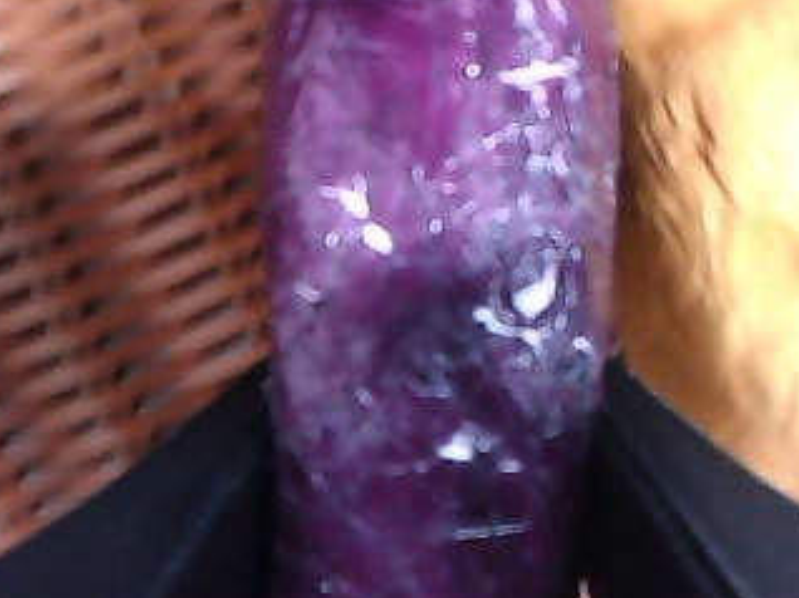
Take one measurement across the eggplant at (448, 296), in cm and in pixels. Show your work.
True span ≈ 2.9 cm
Edges: (272, 296), (609, 296)
Span in pixels = 609 - 272 = 337 px
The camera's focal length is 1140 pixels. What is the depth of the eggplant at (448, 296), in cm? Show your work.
Depth = focal length · true span / span in pixels = 1140 · 2.9 / 337 = 9.8 cm
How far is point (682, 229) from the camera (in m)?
0.138
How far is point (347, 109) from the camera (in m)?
0.091
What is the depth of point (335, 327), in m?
0.093
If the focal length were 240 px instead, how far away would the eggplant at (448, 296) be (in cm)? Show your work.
Depth = focal length · true span / span in pixels = 240 · 2.9 / 337 = 2.1 cm
